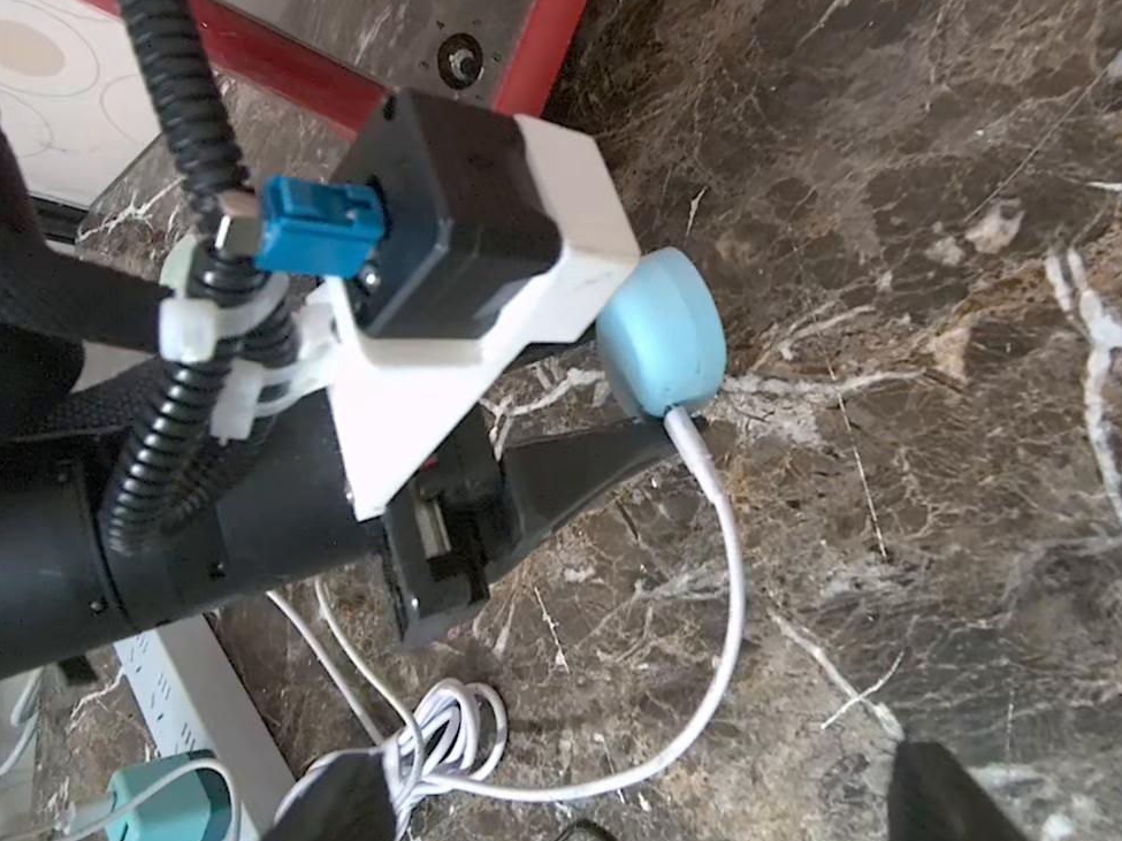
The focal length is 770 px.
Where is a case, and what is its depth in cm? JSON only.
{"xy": [661, 334], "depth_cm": 21.3}
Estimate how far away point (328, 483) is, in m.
0.184
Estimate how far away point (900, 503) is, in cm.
23.5
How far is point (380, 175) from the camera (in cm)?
12.8
